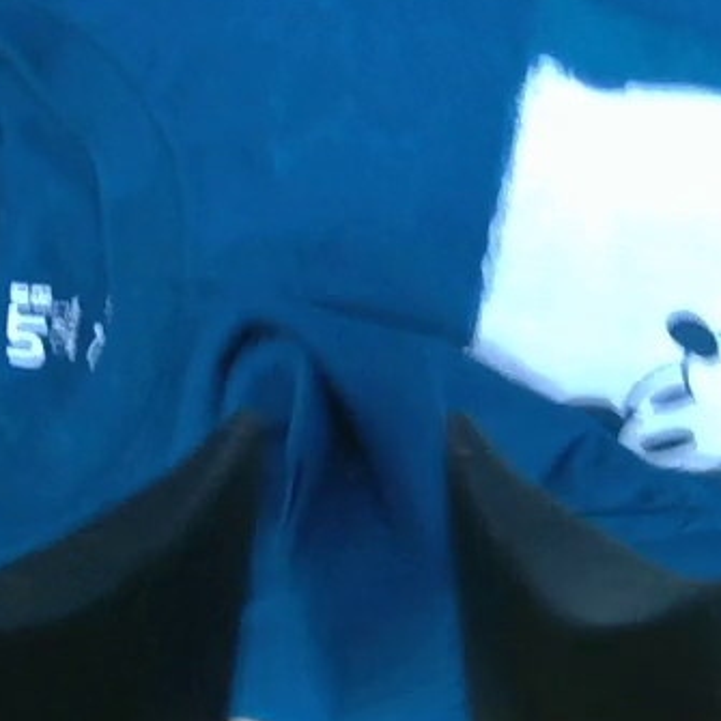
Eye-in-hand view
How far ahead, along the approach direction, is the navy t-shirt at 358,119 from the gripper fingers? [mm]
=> 111 mm.
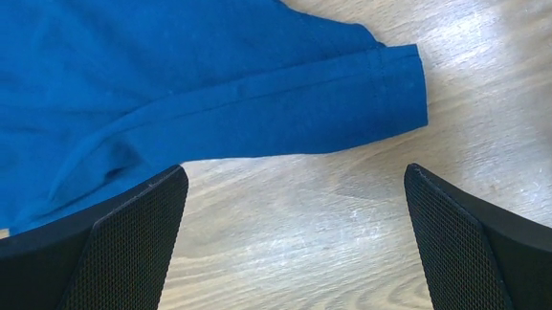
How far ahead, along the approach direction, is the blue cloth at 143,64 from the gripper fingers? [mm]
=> 104 mm.
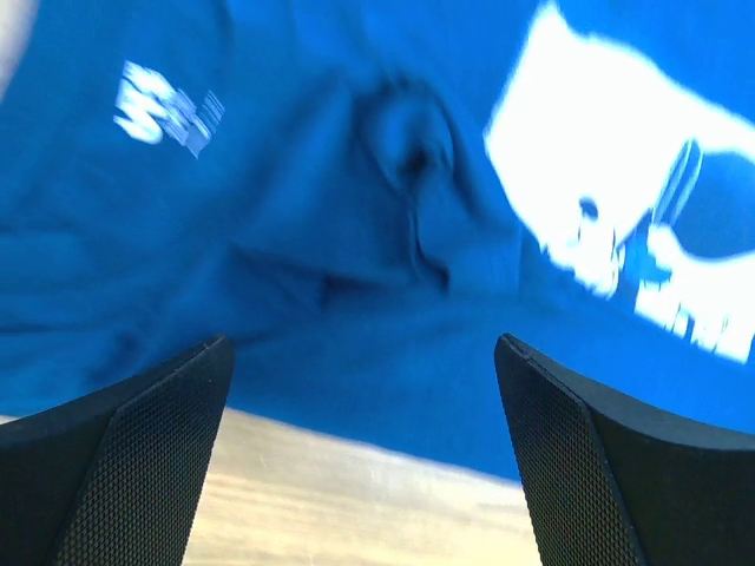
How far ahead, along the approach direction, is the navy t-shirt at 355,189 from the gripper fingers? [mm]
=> 70 mm.
